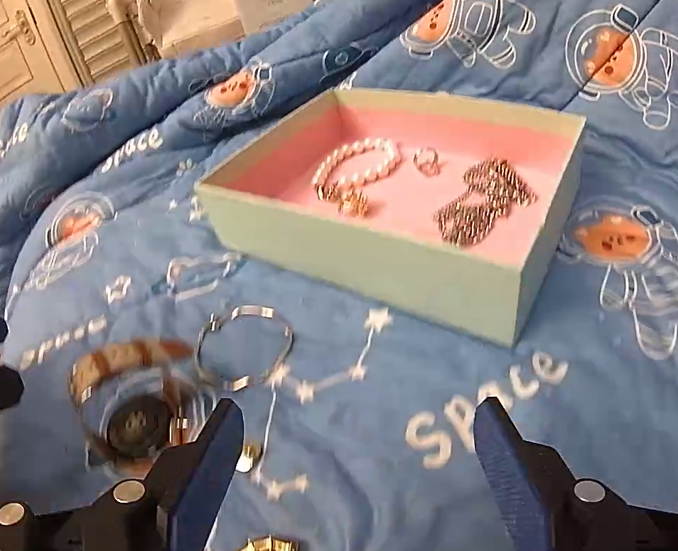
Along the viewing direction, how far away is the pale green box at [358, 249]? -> 19.8 cm from the camera.
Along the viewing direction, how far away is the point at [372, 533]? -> 13.7 cm from the camera.
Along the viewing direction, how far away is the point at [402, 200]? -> 27.9 cm from the camera.
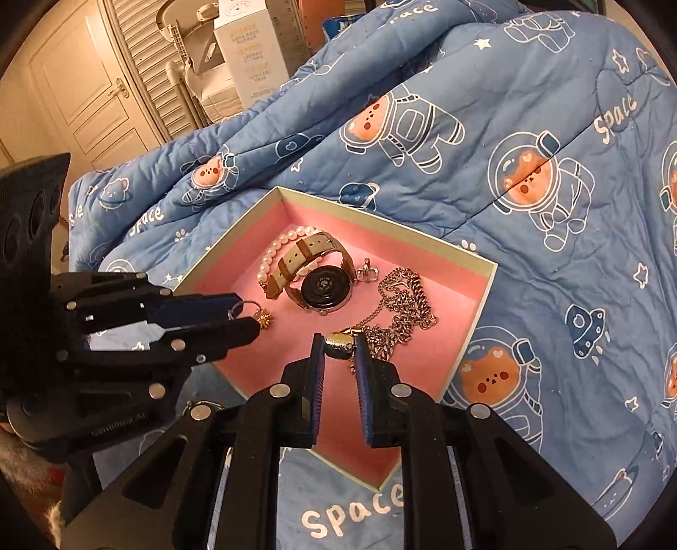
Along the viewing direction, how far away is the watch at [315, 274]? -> 21.1 cm from the camera.
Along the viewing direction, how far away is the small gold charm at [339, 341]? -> 11.8 cm from the camera.
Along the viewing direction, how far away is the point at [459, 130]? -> 16.4 cm from the camera.
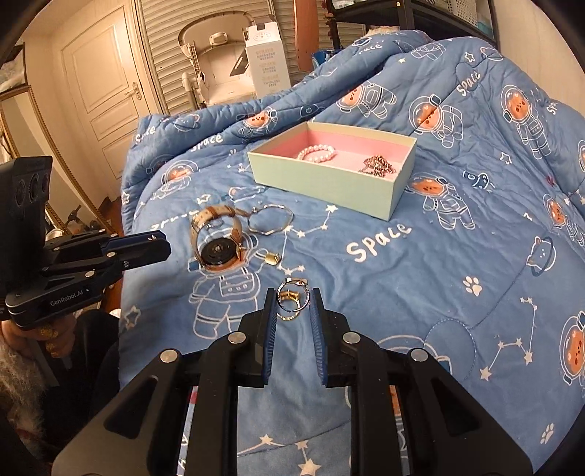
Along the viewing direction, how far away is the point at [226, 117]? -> 40.9 cm from the camera.
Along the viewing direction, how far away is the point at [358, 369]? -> 6.3 cm from the camera.
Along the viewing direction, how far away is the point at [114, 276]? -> 11.5 cm from the camera.
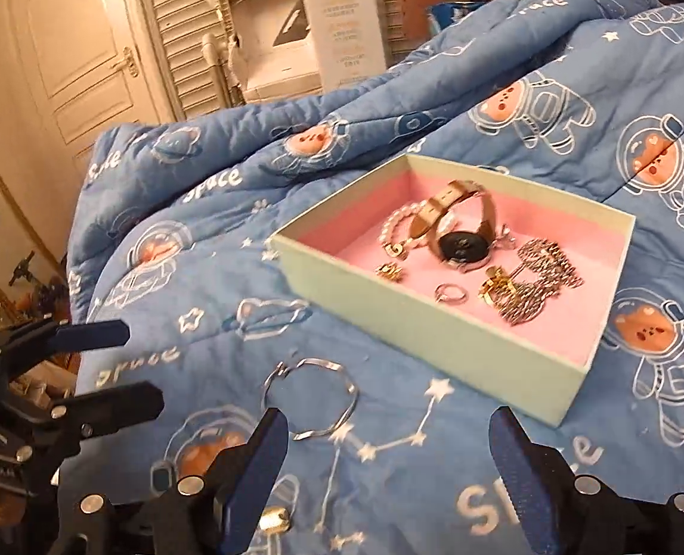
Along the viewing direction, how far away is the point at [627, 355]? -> 15.7 cm from the camera.
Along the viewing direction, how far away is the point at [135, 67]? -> 156.4 cm from the camera.
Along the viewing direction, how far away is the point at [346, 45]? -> 52.9 cm from the camera.
